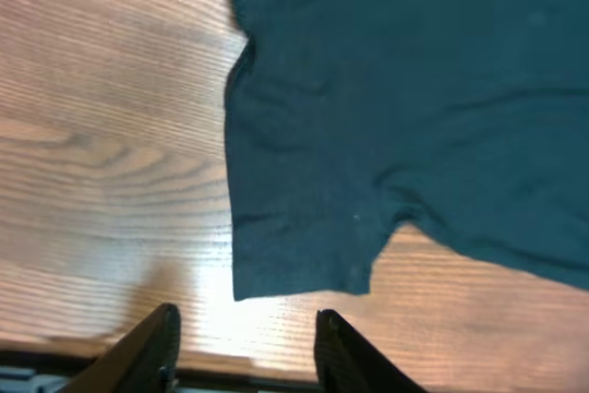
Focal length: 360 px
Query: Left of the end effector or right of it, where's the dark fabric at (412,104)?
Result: right
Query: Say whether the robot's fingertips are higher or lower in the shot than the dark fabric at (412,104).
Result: The robot's fingertips are lower in the shot.
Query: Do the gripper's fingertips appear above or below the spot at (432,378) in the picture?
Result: In the picture, the gripper's fingertips are above the spot at (432,378).
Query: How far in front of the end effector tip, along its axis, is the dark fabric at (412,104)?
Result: That'd be 21.8 centimeters.
